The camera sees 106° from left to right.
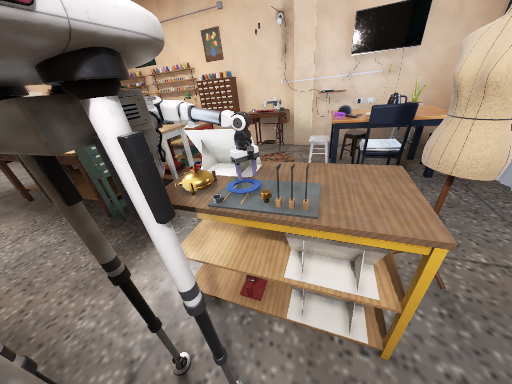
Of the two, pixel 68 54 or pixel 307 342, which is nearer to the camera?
pixel 68 54

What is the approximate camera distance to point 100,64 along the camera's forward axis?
0.803 ft

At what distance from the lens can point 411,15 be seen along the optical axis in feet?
9.11

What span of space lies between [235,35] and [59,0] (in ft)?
14.87

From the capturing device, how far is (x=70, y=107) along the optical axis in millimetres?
298

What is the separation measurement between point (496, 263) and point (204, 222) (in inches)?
83.81

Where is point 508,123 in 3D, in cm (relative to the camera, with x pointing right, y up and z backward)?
(108.5, 29.4, -82.5)

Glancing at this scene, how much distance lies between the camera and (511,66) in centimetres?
73.1

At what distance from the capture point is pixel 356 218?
707 millimetres

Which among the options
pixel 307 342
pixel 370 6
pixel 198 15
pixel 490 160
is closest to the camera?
pixel 490 160

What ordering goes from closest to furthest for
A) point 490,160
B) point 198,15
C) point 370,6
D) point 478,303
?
1. point 490,160
2. point 478,303
3. point 370,6
4. point 198,15

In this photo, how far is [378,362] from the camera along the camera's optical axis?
3.194 ft

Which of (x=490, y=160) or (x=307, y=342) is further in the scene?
(x=307, y=342)

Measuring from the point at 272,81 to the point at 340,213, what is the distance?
3.92 m

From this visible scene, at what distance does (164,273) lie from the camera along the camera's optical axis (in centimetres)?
158.8

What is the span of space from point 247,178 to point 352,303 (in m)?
0.88

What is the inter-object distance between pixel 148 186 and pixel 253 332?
3.906ft

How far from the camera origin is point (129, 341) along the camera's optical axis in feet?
3.84

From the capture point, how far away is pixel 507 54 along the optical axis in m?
0.73

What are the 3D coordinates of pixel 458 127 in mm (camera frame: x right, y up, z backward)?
(985, 314, -933)

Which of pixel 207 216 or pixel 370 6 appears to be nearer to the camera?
pixel 207 216

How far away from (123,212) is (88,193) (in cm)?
75.1

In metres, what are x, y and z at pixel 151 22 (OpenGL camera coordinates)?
(-0.160, 0.260, -0.294)
